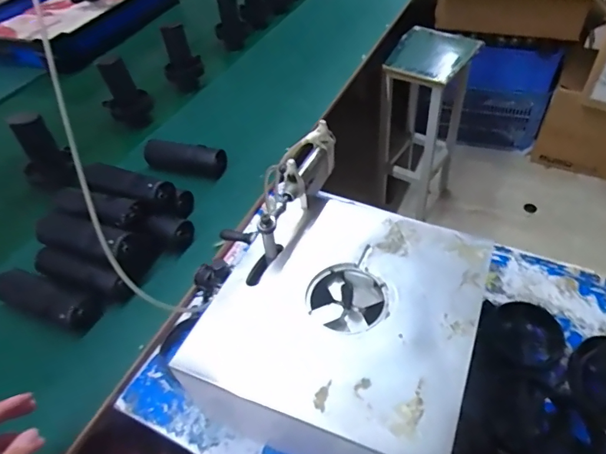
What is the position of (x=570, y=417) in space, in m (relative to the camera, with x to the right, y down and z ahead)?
(0.330, 0.235, 0.521)

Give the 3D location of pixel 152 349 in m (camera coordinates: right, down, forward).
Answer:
(-0.224, 0.183, 0.677)

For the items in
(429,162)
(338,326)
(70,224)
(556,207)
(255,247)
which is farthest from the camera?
(556,207)

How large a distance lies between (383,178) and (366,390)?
1.32m

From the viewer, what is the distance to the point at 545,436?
1.704 feet

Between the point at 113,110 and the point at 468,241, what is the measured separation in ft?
2.89

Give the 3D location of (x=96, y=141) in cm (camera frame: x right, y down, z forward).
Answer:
(-53.4, -22.3, 118.6)

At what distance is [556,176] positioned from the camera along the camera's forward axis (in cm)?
188.7

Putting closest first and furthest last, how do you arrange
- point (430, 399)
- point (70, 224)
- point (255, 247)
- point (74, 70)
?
point (430, 399)
point (255, 247)
point (70, 224)
point (74, 70)

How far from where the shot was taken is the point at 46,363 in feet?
2.21

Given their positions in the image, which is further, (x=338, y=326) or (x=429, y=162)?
(x=429, y=162)

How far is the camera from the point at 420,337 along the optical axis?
0.48m

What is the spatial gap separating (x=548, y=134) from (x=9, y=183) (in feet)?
6.42

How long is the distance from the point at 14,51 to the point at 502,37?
1702 mm

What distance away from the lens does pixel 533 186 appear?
6.120 feet

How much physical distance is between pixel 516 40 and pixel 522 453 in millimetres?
1686

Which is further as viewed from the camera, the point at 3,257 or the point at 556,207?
the point at 556,207

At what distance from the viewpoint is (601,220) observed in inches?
66.21

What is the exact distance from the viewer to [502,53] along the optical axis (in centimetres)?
176.6

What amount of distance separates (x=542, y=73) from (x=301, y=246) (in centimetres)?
166.6

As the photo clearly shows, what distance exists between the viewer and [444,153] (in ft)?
5.64

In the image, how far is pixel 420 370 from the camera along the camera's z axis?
0.45 meters

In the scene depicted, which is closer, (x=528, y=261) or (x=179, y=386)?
(x=179, y=386)
